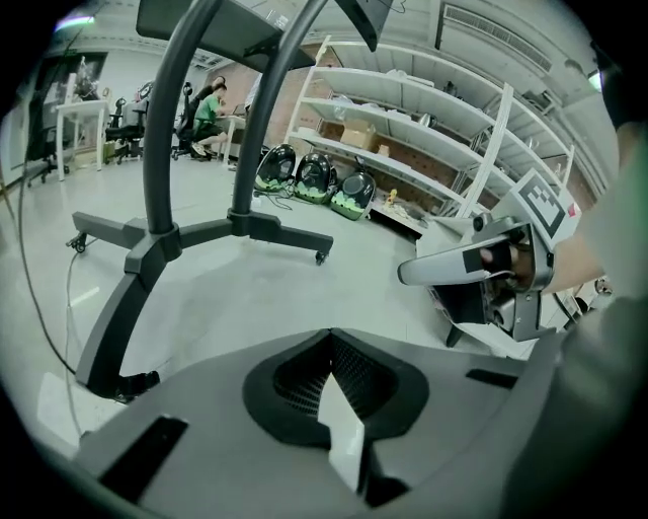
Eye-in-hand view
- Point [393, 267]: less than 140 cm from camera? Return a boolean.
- True
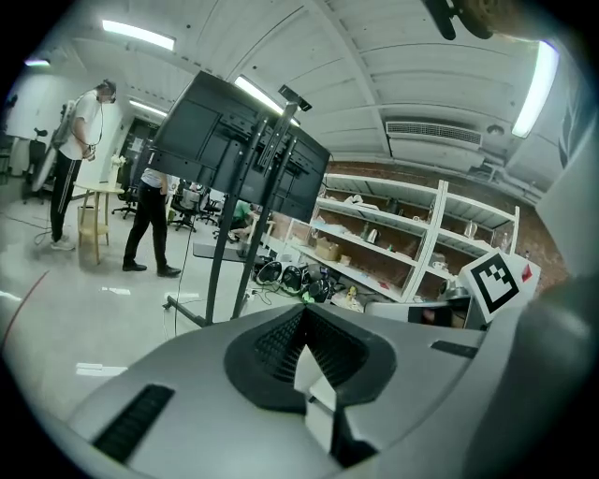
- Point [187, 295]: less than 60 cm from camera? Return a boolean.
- False
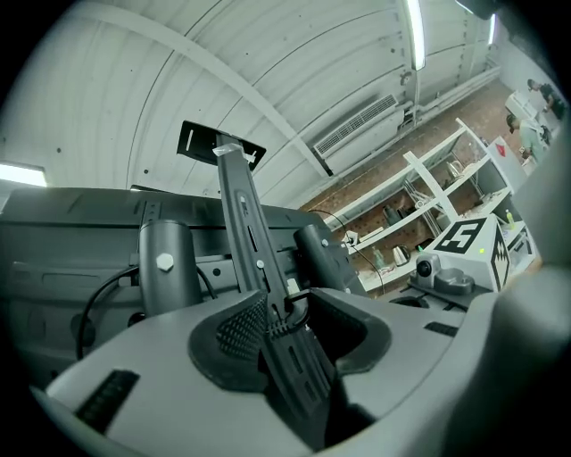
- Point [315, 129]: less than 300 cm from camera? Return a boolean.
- True
